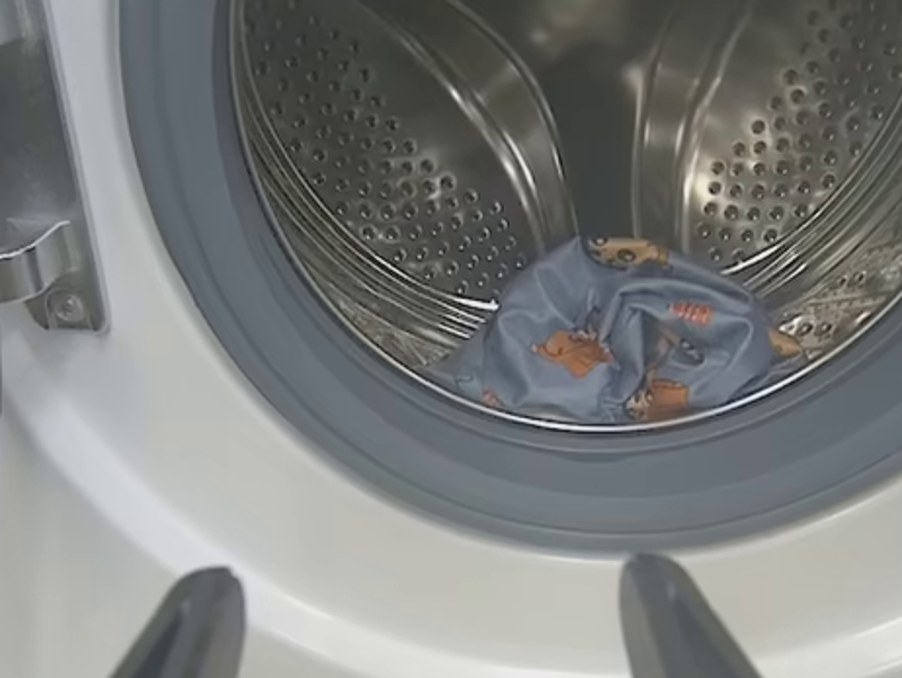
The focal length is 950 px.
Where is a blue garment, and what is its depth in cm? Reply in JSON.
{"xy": [627, 337], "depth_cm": 44.6}
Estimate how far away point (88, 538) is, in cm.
35.6
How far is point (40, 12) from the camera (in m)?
0.27
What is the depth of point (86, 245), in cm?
30.9
